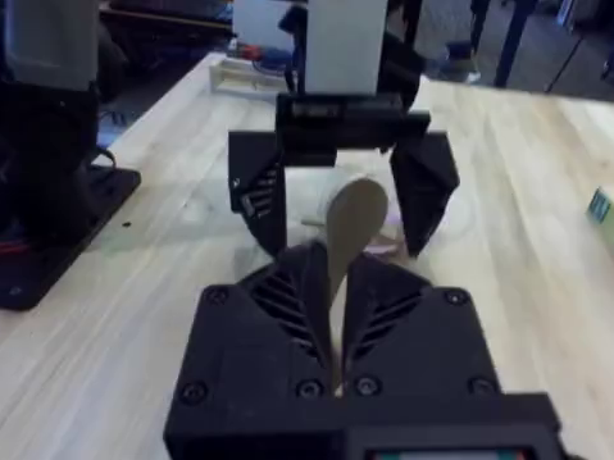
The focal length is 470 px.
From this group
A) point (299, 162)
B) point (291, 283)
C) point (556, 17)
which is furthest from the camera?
point (556, 17)

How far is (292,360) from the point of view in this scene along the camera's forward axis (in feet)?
0.386

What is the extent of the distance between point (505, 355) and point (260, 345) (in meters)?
0.306

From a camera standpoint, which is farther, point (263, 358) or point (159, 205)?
point (159, 205)

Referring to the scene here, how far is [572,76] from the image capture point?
3495 mm

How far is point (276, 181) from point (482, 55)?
3.458 metres

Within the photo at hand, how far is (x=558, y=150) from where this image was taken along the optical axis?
65.7 cm

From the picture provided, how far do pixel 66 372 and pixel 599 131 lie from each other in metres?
0.783

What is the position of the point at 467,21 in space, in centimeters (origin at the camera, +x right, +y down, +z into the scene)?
(129.8, -169.6, 370.6)

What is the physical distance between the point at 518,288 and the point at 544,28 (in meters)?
4.966

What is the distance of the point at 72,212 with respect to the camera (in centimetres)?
42.2

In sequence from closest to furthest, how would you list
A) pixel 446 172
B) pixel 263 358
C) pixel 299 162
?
1. pixel 263 358
2. pixel 446 172
3. pixel 299 162

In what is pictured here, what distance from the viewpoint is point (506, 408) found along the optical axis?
0.319ft

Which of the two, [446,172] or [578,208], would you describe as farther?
[578,208]

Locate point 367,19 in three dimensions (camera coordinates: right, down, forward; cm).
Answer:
(4.5, -15.7, 34.5)

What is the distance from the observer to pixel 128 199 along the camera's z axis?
49.8 centimetres

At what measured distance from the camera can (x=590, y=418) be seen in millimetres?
328

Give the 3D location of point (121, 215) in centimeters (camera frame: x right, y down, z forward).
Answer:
(-18.4, -1.4, 47.6)

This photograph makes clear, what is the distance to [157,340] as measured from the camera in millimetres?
360

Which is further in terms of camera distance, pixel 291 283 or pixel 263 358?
pixel 291 283

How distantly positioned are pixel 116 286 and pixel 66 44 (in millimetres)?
189

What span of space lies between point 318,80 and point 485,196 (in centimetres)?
28.3

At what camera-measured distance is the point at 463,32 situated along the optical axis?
3428 mm
